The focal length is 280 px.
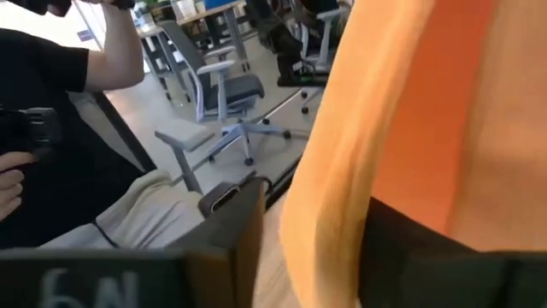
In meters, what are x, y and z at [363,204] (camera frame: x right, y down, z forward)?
(0.024, 0.014, 0.075)

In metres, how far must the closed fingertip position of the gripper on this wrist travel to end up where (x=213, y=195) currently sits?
0.23

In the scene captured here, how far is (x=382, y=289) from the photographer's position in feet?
0.23

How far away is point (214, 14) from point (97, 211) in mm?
3794

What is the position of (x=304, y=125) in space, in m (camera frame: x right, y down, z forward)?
(0.253, -0.237, 2.320)

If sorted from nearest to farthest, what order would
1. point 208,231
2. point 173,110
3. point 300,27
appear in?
point 208,231, point 300,27, point 173,110

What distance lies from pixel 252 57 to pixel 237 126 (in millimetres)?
2128

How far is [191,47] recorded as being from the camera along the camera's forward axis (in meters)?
2.09

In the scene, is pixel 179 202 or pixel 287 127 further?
pixel 287 127

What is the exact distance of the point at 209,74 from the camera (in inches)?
75.61

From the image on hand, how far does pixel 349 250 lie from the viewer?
7.7 centimetres

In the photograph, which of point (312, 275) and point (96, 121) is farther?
point (96, 121)

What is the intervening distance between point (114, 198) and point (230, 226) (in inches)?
32.68

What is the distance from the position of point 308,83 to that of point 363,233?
658 mm

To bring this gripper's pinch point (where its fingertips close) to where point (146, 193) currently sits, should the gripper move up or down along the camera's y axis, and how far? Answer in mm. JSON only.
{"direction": "down", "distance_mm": 96}

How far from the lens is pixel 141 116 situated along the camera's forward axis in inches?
136.24

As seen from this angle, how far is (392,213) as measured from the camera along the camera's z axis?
3.10 inches

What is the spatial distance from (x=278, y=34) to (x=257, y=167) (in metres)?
1.34

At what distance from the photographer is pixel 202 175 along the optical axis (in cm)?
206.7

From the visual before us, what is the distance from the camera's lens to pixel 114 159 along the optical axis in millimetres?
811

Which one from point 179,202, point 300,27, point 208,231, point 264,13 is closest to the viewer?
point 208,231

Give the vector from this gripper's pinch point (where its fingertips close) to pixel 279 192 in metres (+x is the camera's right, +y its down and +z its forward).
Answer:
(-0.003, 0.035, 0.270)

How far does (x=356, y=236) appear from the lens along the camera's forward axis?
0.08 metres

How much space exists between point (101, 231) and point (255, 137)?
5.632ft

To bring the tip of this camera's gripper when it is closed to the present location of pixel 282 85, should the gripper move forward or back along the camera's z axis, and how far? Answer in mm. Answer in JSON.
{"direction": "forward", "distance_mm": 641}

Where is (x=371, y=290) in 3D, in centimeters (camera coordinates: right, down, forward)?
(2.7, 3.9, 7.8)
